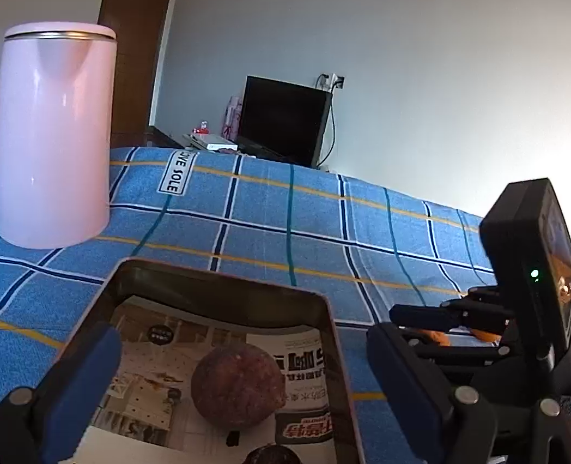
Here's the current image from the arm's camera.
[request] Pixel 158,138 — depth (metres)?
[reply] 3.823 m
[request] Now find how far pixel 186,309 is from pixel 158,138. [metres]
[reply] 4.070 m
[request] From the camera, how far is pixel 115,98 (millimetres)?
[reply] 3616 mm
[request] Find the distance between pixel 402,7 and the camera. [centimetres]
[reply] 131.4 cm
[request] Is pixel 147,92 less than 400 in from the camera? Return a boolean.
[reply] true
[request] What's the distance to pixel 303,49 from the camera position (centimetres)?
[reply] 188.9 cm
